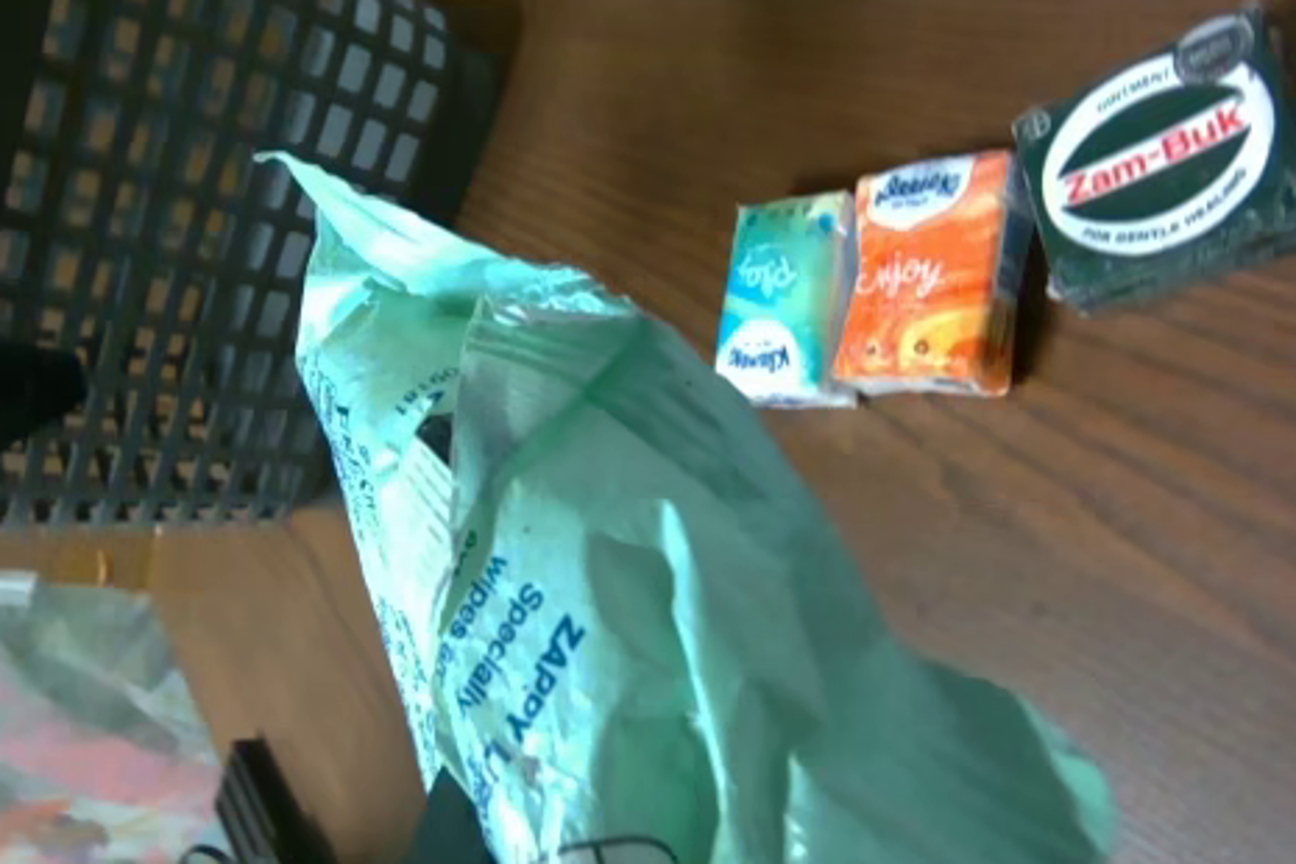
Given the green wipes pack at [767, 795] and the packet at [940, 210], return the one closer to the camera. green wipes pack
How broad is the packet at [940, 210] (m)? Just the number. 0.048
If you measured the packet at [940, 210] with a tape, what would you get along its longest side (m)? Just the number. 0.074
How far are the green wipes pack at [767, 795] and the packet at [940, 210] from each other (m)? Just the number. 0.260
